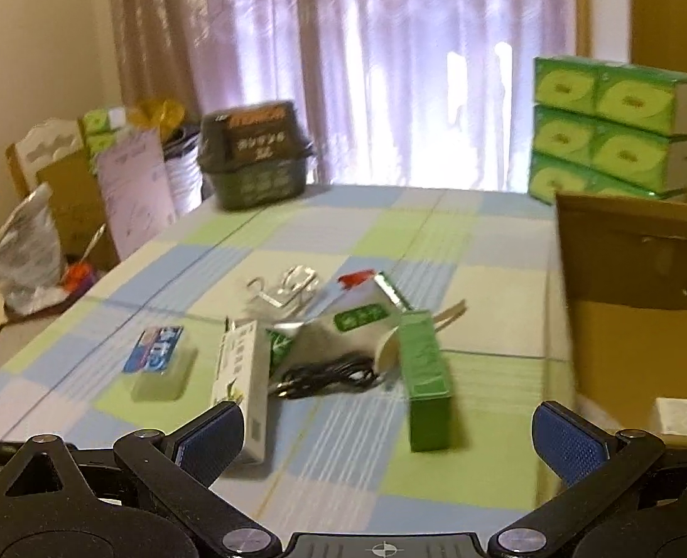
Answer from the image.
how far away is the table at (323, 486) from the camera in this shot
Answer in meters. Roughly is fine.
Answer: 0.31 meters
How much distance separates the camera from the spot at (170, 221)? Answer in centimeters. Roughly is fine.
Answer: 161 centimeters
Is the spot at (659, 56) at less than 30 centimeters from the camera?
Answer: nope
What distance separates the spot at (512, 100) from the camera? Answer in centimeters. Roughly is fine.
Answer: 144 centimeters
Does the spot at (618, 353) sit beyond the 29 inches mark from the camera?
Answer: nope
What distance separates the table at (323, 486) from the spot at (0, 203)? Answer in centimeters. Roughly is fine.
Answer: 185 centimeters
